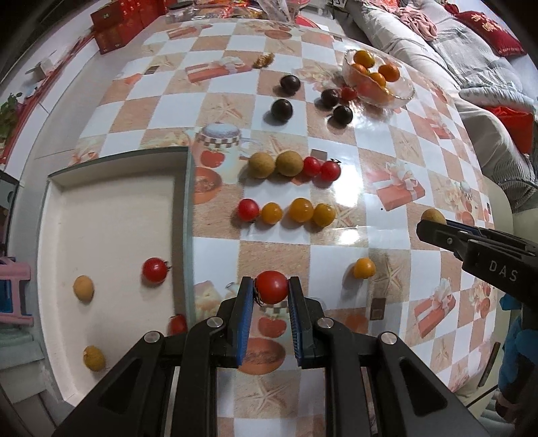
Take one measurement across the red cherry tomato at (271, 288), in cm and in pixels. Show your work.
Real span ≈ 2.1 cm
Opposite edges: (270, 270), (272, 305)
Span in the image = √((272 − 270)² + (305 − 270)²) = 35 px
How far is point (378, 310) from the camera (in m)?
0.193
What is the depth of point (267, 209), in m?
0.185
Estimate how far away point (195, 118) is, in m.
0.213
